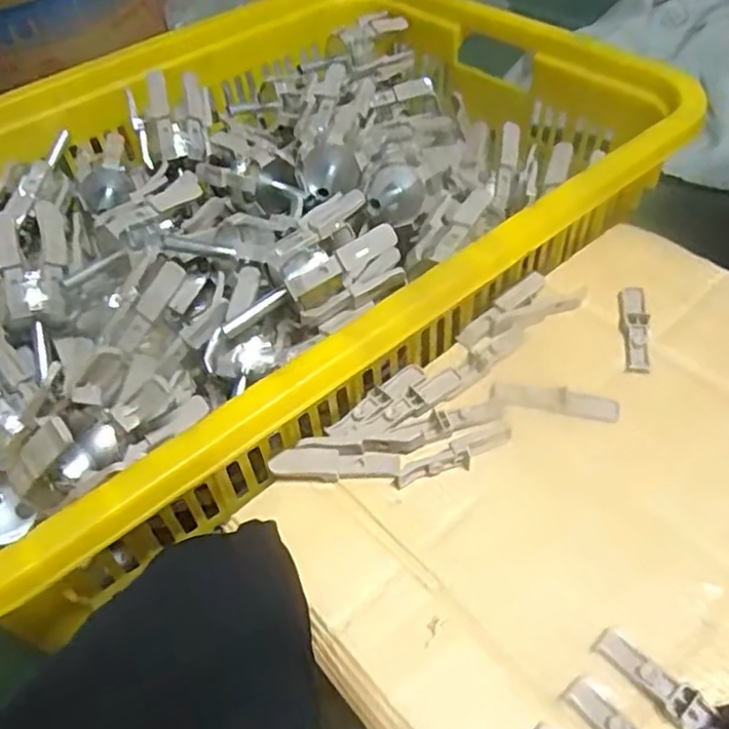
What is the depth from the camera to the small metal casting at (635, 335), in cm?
57.4
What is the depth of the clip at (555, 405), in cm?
53.2
